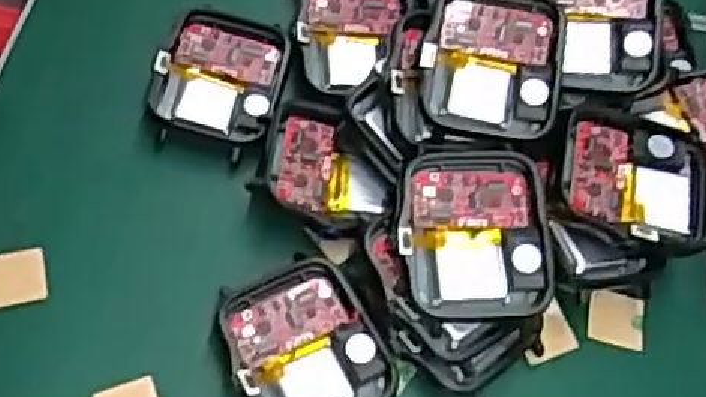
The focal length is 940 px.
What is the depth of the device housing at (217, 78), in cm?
28.3
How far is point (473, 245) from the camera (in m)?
0.236
